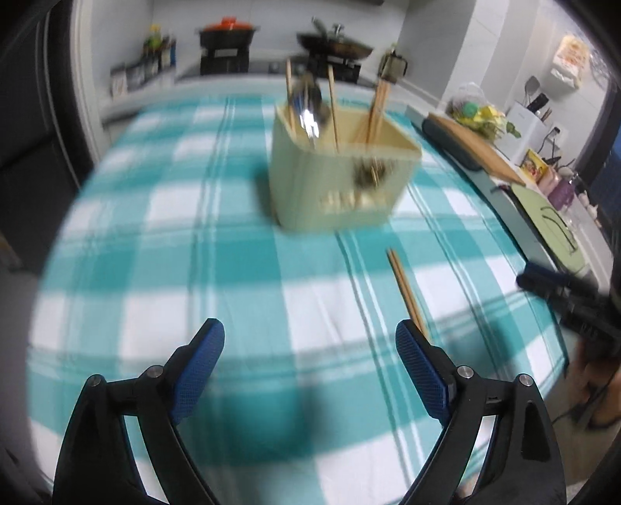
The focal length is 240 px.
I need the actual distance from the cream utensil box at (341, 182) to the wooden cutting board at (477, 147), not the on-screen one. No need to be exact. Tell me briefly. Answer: Straight line: 554 mm.
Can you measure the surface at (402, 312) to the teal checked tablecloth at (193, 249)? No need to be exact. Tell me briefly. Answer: Estimated: 251 mm.
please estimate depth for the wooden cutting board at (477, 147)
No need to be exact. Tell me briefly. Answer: About 491 mm.
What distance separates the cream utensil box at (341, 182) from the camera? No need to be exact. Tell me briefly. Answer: 233 mm, roughly.
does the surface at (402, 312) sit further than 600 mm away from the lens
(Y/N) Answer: N.
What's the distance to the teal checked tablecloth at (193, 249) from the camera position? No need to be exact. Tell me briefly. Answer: Roughly 257 mm.
